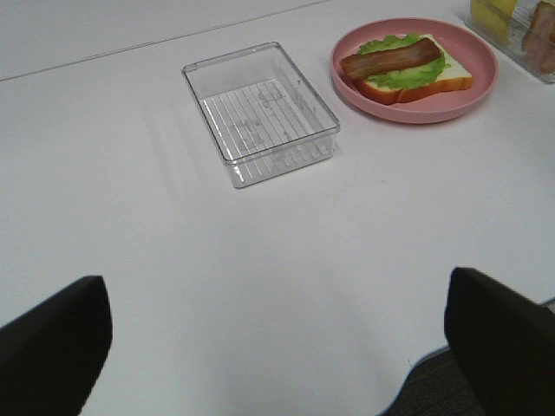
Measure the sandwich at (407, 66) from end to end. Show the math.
Real size: about 13.9 cm
Opposite edges: (350, 79), (452, 56)
Size in the image = sqrt((452 - 350)^2 + (79 - 56)^2) = 105 px
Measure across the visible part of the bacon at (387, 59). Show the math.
Real size: about 12.7 cm
Opposite edges: (343, 70), (438, 47)
Size in the image = sqrt((438 - 343)^2 + (70 - 47)^2) = 98 px
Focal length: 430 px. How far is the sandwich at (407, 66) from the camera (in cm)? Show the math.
Depth = focal length * real size / size in the image = 430 * 13.9 / 105 = 56.9 cm
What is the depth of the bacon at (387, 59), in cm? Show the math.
Depth = focal length * real size / size in the image = 430 * 12.7 / 98 = 55.7 cm
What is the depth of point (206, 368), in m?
0.348
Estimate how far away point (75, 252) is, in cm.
43.0
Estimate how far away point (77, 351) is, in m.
0.102
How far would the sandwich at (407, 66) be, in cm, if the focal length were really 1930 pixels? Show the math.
Depth = focal length * real size / size in the image = 1930 * 13.9 / 105 = 255.5 cm
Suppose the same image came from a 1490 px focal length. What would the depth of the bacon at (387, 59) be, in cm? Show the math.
Depth = focal length * real size / size in the image = 1490 * 12.7 / 98 = 193.1 cm
